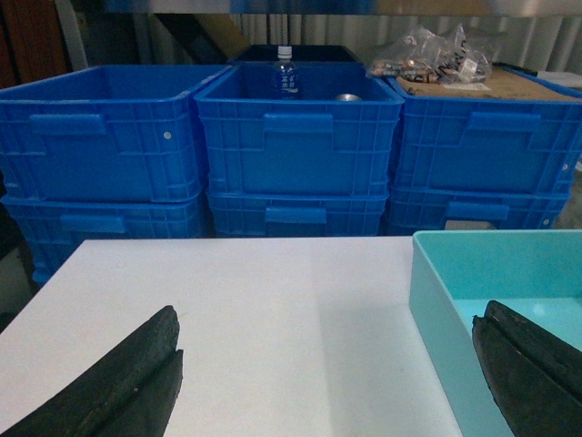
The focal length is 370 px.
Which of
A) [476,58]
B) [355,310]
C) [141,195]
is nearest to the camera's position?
[355,310]

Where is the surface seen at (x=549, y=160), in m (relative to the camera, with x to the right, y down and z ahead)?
(0.417, -0.113, 0.611)

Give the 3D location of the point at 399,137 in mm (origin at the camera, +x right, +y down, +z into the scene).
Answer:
(169, -155, 624)

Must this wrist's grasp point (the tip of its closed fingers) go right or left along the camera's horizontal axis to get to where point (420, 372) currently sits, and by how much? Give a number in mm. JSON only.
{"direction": "right", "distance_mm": 115}

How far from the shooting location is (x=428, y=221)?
68.1 cm

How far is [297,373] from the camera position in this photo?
1.241 feet

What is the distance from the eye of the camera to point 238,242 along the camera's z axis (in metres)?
0.590

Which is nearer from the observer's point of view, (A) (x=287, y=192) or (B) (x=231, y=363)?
(B) (x=231, y=363)

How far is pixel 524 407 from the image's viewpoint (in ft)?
0.270

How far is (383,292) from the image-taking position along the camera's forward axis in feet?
1.592

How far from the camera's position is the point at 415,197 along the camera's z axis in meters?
0.656

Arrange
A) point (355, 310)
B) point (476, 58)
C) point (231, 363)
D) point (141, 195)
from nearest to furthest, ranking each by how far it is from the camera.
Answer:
1. point (231, 363)
2. point (355, 310)
3. point (141, 195)
4. point (476, 58)

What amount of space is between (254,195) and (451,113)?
1.131 feet

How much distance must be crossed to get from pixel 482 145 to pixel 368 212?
0.707ft

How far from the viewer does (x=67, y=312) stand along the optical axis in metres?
0.456

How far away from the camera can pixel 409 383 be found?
36.6cm

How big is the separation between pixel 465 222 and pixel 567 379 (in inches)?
25.57

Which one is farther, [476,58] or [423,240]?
[476,58]

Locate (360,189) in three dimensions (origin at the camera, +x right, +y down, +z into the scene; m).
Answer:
(0.101, -0.064, 0.616)

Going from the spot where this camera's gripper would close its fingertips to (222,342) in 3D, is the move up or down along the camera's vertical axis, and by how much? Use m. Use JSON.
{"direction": "down", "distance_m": 0.107}

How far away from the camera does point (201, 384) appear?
367 millimetres

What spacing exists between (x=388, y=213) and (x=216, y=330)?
0.397m

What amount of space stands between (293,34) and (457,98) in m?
1.600

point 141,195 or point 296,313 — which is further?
point 141,195

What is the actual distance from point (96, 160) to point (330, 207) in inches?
14.64

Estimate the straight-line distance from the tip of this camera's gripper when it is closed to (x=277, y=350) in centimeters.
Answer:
32.7

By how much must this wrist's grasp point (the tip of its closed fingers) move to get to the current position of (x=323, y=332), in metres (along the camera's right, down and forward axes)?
(0.018, 0.099, 0.327)
